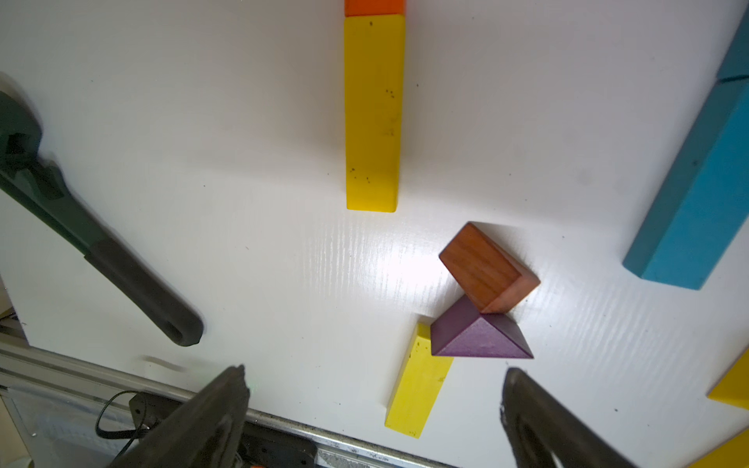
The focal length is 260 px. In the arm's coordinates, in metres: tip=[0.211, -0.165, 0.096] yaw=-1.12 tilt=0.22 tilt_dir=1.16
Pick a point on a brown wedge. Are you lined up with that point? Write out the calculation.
Brown wedge: pixel (485, 272)
Going straight down, the gripper lands at: (392, 270)
Error right in the image: about 0.055 m
Error up in the image: about 0.012 m
Image right, in the arm's axes = (cos(yaw), sin(yaw)) = (cos(-1.12), sin(-1.12)) = (0.436, -0.900)
Image up, in the arm's axes = (-sin(yaw), cos(yaw)) = (0.900, 0.436)
Move = error right * image right + error up * image up = 0.055 * (0.436, -0.900) + 0.012 * (0.900, 0.436) = (0.035, -0.044) m
Target = tip + move = (0.211, -0.165) + (0.035, -0.044) = (0.246, -0.209) m
Distance to move = sqrt(0.035^2 + (-0.044)^2) = 0.056 m
Lined up (within 0.02 m)? 0.056 >= 0.02, so no
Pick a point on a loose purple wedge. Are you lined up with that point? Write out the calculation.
Loose purple wedge: pixel (478, 338)
Going straight down, the gripper lands at: (392, 270)
Error right in the image: about 0.053 m
Error up in the image: about -0.023 m
Image right, in the arm's axes = (cos(yaw), sin(yaw)) = (cos(-1.12), sin(-1.12)) = (0.436, -0.900)
Image up, in the arm's axes = (-sin(yaw), cos(yaw)) = (0.900, 0.436)
Move = error right * image right + error up * image up = 0.053 * (0.436, -0.900) + (-0.023) * (0.900, 0.436) = (0.002, -0.058) m
Target = tip + move = (0.211, -0.165) + (0.002, -0.058) = (0.213, -0.223) m
Distance to move = sqrt(0.002^2 + (-0.058)^2) = 0.058 m
Lined up (within 0.02 m)? 0.058 >= 0.02, so no
